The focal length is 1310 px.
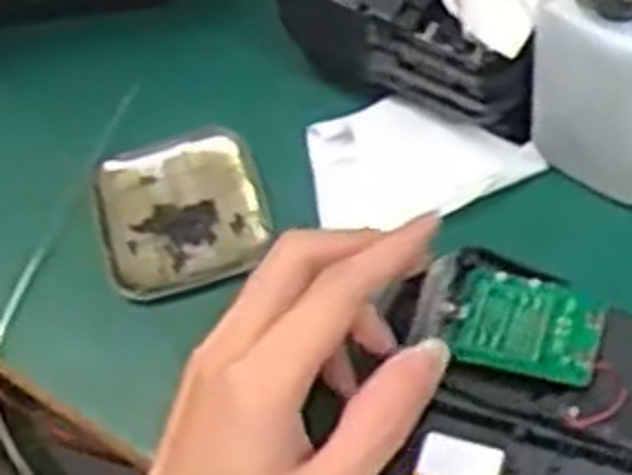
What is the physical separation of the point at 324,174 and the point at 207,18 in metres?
0.098

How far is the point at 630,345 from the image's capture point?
49.4 centimetres

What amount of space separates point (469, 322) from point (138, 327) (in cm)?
13.5

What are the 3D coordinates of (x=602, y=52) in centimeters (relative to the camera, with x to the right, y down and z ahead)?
(10.4, -6.7, 46.6)

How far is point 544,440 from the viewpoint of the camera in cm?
48.8

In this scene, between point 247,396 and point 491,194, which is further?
point 491,194

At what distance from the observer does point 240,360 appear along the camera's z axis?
439mm

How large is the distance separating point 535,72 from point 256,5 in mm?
151

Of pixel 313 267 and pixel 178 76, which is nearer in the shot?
pixel 313 267

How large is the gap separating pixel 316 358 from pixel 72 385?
13.5 cm

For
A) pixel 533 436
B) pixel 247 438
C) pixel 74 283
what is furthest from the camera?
pixel 74 283

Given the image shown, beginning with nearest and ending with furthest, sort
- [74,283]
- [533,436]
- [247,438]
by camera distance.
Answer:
[247,438] → [533,436] → [74,283]

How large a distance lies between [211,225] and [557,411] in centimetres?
16.4

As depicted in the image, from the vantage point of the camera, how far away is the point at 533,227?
1.750ft

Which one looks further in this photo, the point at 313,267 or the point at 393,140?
the point at 393,140

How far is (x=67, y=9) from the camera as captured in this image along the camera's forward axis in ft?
2.023

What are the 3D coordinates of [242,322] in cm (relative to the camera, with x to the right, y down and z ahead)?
(-2.4, 2.9, 44.7)

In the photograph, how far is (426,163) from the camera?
55.9 centimetres

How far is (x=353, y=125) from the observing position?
1.856ft

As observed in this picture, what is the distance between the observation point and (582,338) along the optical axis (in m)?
0.493

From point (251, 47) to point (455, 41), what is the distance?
0.105 meters

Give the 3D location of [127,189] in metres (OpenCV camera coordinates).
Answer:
(-0.080, -0.020, 0.566)

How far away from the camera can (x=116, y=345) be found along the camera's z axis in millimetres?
539
